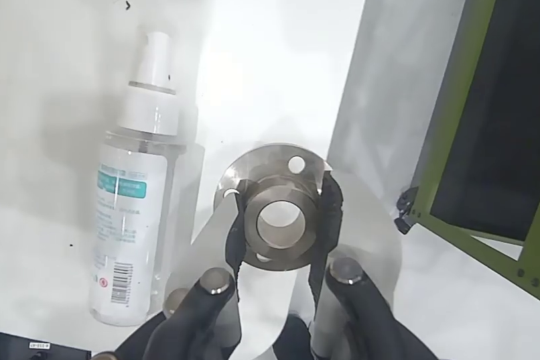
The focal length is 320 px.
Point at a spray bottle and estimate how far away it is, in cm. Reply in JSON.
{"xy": [139, 153], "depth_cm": 14.5}
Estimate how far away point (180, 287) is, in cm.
9.0
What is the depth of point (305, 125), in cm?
17.5
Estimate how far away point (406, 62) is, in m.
0.754
